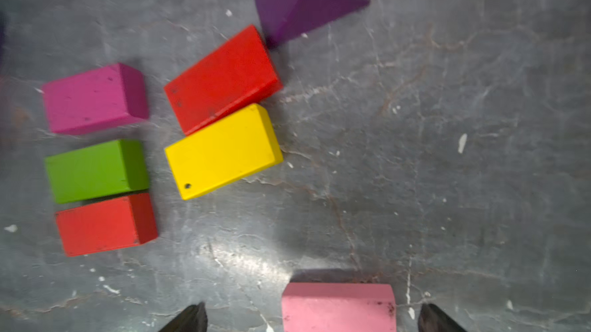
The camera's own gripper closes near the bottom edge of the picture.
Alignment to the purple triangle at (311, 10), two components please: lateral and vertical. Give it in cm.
0.2 cm left and 11.1 cm up should do it.
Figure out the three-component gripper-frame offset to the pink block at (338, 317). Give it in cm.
To get to the pink block at (338, 317): 1.3 cm right, 2.3 cm down and 1.5 cm forward.
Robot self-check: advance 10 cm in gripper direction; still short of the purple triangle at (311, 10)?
no
